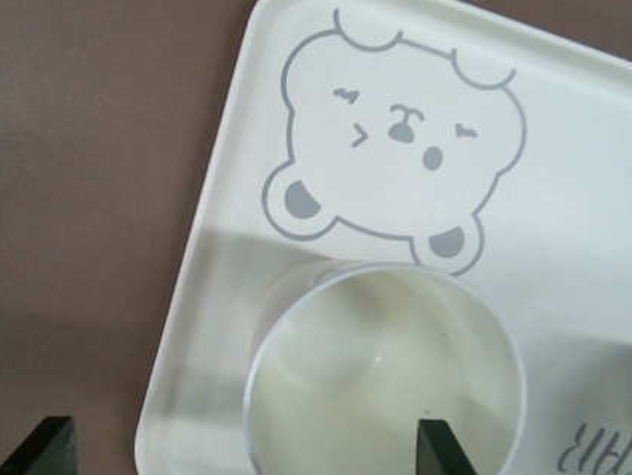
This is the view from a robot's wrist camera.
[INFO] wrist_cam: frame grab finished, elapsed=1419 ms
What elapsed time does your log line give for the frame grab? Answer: 1419 ms
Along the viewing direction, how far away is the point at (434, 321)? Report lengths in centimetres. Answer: 22.6
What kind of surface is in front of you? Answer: It is a plain brown surface, like a tabletop.
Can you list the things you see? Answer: A white cup and a white tray with a bear drawing.
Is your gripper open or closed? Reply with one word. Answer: Open
